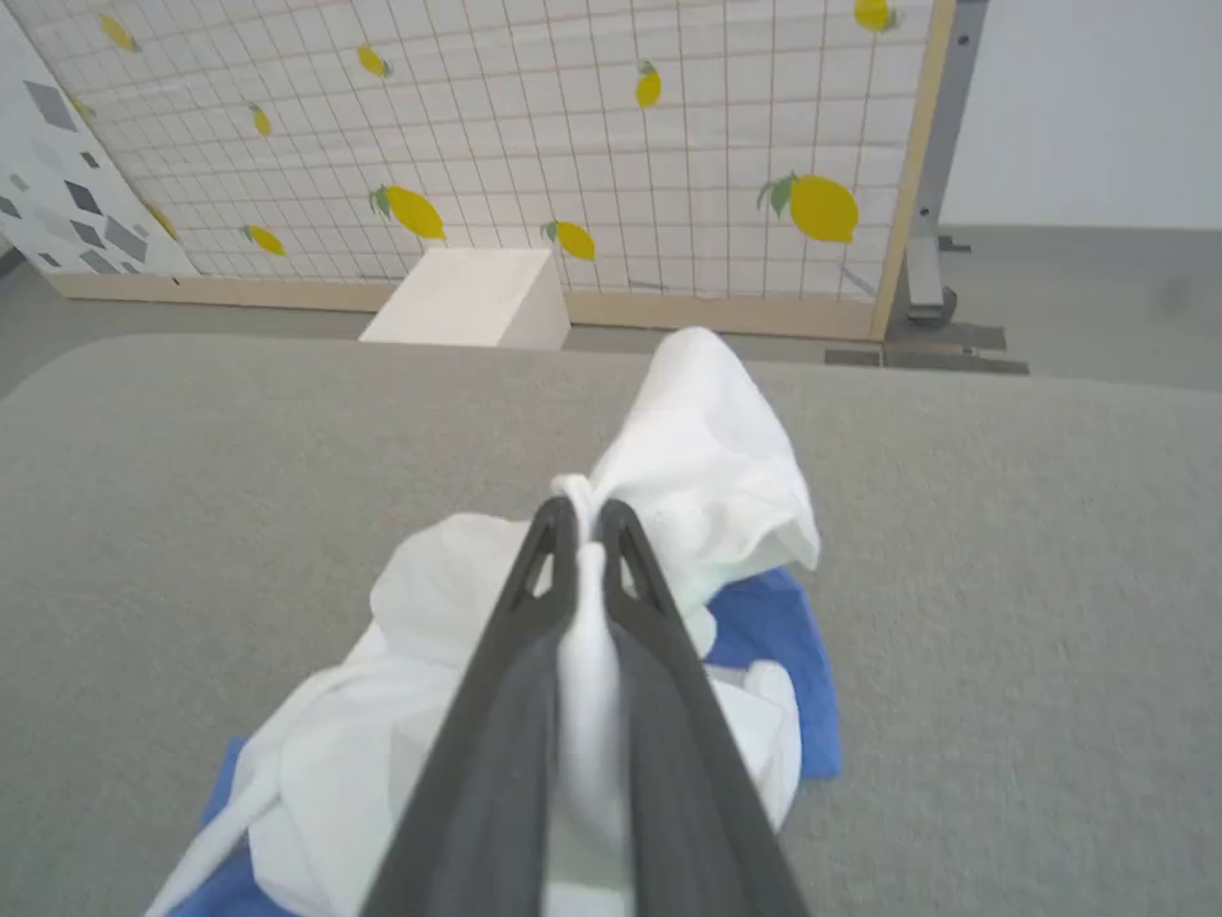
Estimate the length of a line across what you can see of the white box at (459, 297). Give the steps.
Real size ≈ 26.0 cm
Edges: (390, 296), (565, 299)
Apparent size = √((565 − 390)² + (299 − 296)²) = 175 px
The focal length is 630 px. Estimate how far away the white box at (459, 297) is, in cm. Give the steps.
Depth = focal length × real size / apparent size = 630 × 26.0 / 175 = 93.6 cm
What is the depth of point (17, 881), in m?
0.272
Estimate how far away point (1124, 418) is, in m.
0.323
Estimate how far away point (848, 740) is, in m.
0.238
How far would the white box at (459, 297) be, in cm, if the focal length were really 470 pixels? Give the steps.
Depth = focal length × real size / apparent size = 470 × 26.0 / 175 = 69.8 cm
